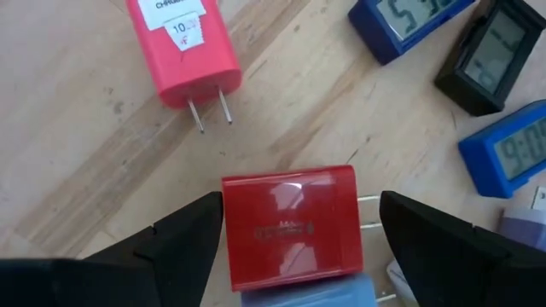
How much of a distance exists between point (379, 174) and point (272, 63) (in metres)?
0.078

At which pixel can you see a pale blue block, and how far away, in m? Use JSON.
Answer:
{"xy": [307, 293], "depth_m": 0.099}

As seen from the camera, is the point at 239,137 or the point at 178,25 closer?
the point at 178,25

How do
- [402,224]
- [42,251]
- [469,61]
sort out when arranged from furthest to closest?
[469,61], [42,251], [402,224]

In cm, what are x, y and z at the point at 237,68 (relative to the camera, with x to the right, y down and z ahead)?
(-1.4, -3.3, 10.4)

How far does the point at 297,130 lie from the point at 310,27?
0.177 feet

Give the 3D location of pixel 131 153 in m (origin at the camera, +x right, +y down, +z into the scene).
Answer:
(-0.063, -0.001, 0.121)

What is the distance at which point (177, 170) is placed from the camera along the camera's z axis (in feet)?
0.407

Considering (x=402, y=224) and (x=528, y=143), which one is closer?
(x=402, y=224)

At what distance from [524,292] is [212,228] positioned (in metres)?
0.079

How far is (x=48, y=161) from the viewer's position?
4.51 inches

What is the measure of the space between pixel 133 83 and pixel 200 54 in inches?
1.76

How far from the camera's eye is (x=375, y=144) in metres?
0.143

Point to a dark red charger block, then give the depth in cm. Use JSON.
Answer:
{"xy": [290, 223], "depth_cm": 9.1}

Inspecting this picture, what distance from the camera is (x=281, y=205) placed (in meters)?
0.090

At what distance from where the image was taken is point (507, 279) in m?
0.054

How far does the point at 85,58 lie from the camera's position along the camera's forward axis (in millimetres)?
119

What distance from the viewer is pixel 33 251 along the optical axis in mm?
112

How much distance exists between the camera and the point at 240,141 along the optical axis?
0.426ft
